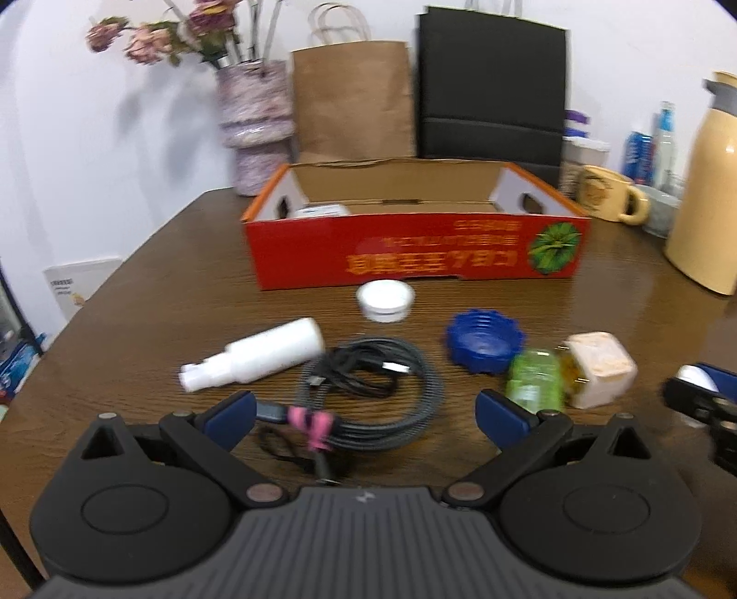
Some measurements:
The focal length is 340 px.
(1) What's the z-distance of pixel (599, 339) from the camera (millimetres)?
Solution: roughly 194 mm
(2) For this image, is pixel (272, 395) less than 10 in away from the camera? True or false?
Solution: true
